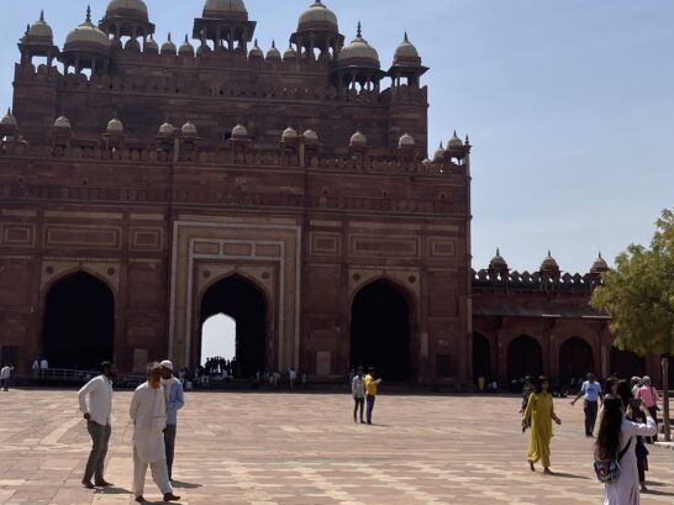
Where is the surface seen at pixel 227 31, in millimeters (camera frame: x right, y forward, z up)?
(-5420, 48947, 10967)

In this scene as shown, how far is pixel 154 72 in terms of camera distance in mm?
46177

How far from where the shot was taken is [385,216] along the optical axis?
38.6m

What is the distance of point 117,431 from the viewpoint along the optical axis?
1676 centimetres

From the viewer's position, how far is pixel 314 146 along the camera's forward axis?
3996 cm

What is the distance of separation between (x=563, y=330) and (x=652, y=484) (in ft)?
99.2

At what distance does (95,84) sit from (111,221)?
10956mm

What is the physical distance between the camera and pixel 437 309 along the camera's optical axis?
38518 mm

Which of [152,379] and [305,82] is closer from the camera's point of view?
[152,379]

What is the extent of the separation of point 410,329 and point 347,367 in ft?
9.88

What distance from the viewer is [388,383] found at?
124 feet

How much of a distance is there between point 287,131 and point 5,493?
31639 mm

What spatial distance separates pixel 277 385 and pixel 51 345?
36.8 feet

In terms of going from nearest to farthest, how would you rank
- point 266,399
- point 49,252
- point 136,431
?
point 136,431, point 266,399, point 49,252

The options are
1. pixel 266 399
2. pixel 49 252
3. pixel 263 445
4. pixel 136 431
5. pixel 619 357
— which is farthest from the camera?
pixel 619 357

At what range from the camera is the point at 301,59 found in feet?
158

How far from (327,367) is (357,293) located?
362 centimetres

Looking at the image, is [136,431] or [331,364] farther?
[331,364]

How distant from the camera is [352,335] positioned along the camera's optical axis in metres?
43.5

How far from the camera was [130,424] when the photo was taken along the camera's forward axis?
59.3 ft

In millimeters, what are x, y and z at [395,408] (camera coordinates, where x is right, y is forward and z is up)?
(1524, 26715, -4082)

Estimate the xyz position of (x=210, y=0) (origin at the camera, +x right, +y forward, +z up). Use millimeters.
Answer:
(-6286, 48913, 12520)
